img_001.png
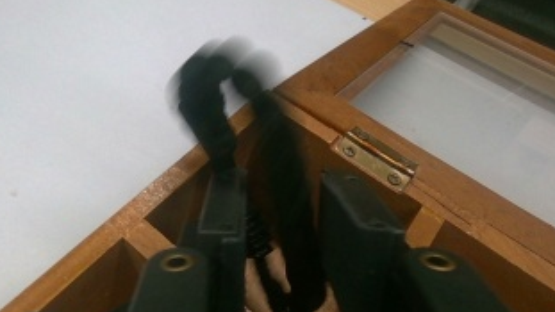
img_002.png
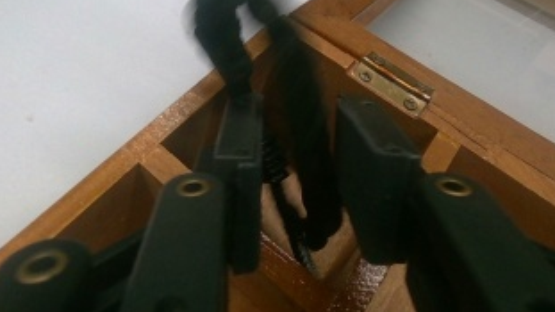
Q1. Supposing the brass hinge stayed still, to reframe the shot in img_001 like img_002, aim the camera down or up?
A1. down

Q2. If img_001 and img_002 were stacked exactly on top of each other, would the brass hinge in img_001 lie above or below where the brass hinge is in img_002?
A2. below

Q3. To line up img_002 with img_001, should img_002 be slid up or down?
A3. down

